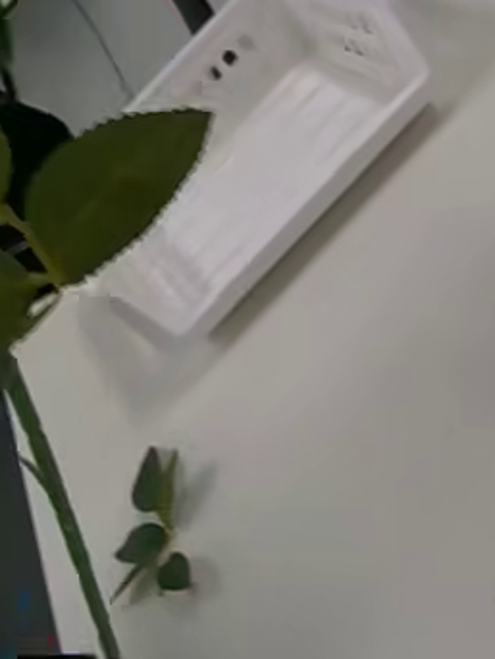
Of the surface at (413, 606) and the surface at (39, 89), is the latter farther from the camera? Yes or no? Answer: yes
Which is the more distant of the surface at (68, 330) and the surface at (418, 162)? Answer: surface at (68, 330)
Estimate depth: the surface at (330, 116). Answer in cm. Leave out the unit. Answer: 76.0
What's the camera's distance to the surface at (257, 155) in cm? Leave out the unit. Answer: 81.1
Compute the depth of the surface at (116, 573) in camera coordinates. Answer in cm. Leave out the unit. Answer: 62.1
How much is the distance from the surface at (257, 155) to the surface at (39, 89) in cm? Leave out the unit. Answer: 154.4
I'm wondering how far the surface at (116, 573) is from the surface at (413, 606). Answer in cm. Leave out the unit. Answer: 27.1
